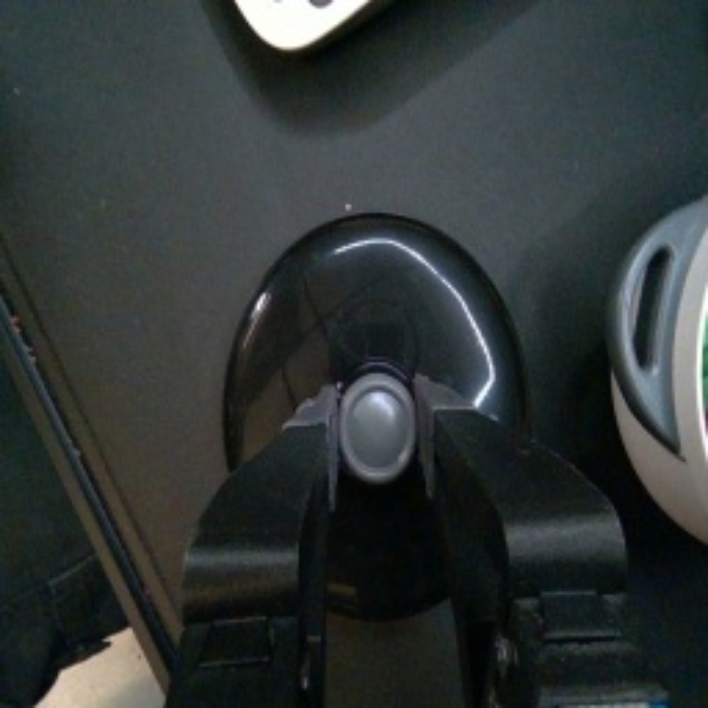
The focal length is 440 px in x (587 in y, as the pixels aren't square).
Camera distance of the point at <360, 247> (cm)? About 15.7 centimetres
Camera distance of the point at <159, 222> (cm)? About 18.7 centimetres
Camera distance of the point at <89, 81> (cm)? About 19.0 centimetres
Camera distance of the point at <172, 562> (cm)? About 18.2 centimetres
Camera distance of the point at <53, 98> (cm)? About 19.0 centimetres
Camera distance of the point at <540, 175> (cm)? About 18.6 centimetres
